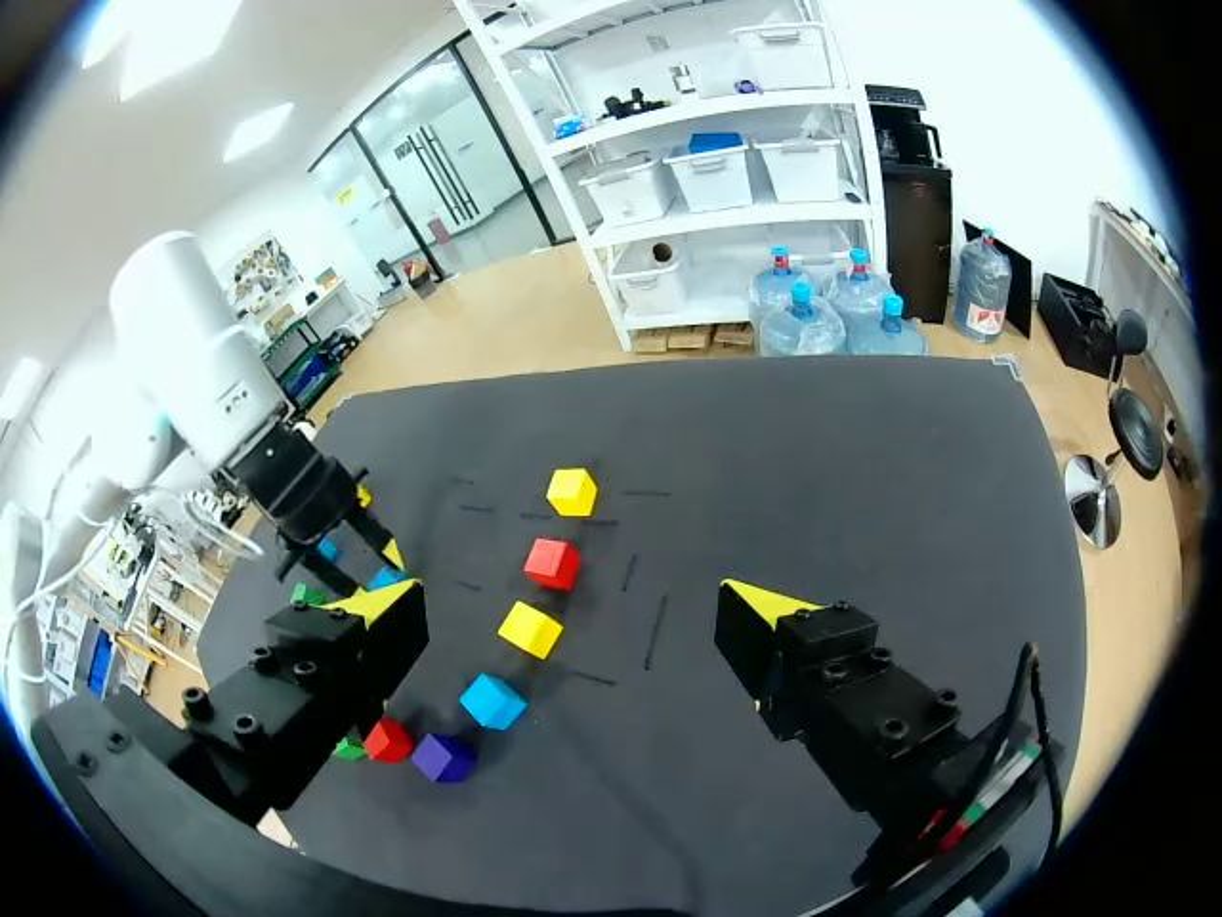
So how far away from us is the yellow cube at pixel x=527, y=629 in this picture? 26.6 centimetres
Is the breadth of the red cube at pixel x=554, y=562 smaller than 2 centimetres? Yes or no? no
